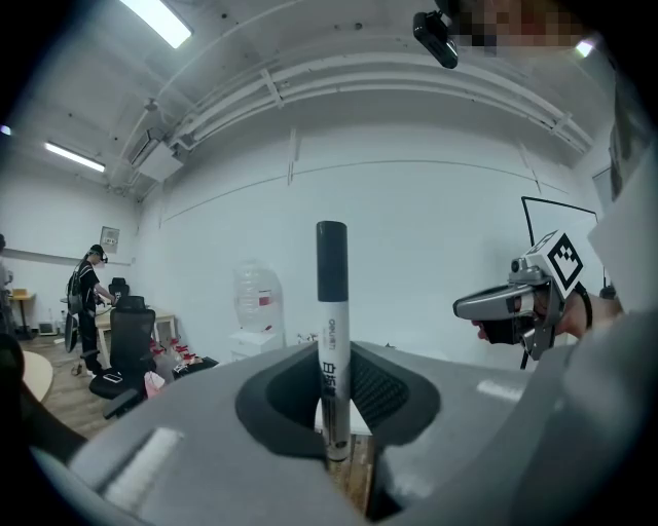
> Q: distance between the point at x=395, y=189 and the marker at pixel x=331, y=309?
118.5 centimeters
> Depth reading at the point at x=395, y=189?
101.0 centimeters
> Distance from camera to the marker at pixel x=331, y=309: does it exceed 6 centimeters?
Yes
